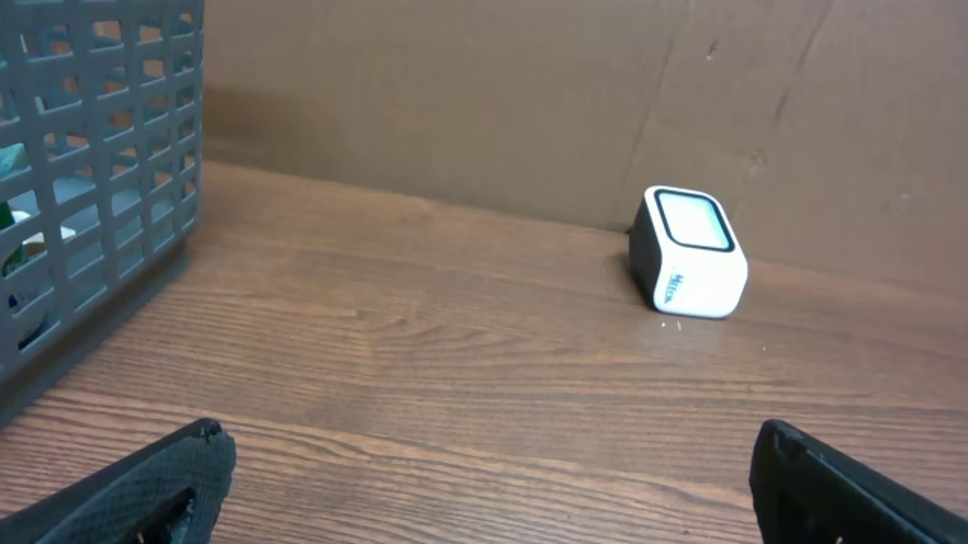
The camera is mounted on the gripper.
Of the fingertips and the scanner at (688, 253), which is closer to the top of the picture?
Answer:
the scanner at (688, 253)
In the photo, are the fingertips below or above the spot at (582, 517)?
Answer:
above
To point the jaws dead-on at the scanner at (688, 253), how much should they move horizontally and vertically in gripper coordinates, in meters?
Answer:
0.191 right, 0.114 down
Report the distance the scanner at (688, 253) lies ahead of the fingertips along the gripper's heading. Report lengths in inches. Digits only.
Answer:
13.9
